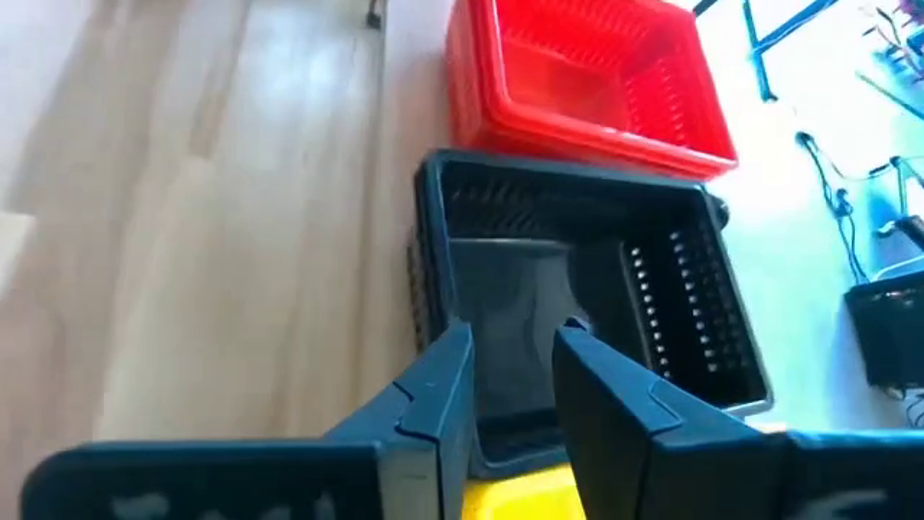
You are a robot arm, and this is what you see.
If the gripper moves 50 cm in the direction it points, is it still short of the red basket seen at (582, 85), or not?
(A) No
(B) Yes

A

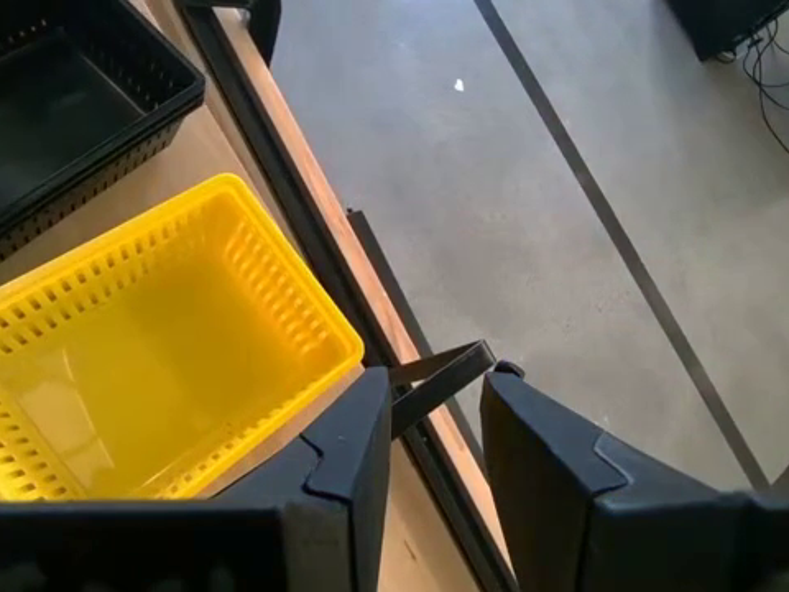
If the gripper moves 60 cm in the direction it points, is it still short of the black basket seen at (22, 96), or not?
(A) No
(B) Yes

A

